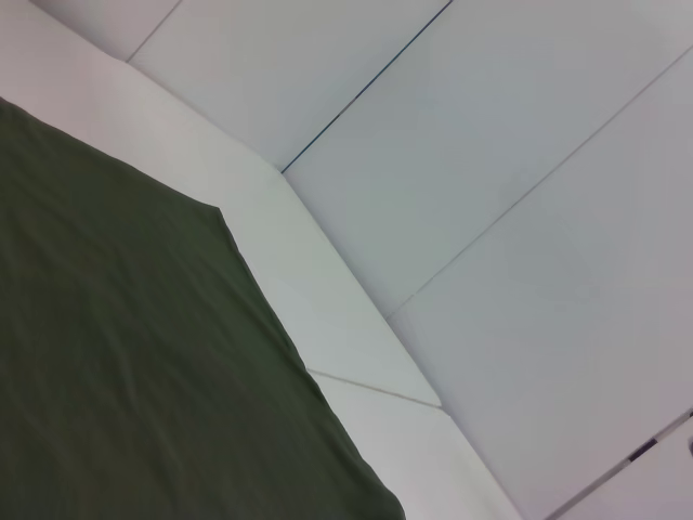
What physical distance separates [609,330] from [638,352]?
45 mm

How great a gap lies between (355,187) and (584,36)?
0.435m

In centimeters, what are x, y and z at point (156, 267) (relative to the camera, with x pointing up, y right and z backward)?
(-0.2, -15.3, -55.4)

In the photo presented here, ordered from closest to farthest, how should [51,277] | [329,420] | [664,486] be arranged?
[51,277], [329,420], [664,486]

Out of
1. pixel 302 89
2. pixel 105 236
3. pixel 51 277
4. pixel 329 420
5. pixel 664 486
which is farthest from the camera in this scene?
pixel 302 89

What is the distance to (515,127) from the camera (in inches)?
40.87

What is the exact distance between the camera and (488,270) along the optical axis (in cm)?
100.4

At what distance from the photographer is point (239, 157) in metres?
1.085

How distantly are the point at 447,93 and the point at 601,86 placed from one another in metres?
0.249

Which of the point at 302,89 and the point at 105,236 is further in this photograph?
the point at 302,89

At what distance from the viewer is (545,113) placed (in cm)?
101.8

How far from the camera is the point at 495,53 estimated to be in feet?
3.577

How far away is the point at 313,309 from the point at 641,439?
1.460 ft

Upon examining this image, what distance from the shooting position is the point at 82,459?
0.340 metres

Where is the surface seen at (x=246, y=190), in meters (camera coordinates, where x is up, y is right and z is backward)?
(0.109, -0.136, -0.969)

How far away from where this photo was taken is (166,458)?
39.1 centimetres

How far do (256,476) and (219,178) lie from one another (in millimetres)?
535

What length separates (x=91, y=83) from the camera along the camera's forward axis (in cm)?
77.3

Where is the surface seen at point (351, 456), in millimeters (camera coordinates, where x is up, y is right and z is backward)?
(-165, 10, -568)

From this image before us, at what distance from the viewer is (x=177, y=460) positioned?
0.397 meters

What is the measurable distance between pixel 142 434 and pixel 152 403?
3.0 cm

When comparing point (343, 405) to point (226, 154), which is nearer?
point (343, 405)

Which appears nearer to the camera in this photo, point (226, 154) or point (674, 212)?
point (674, 212)
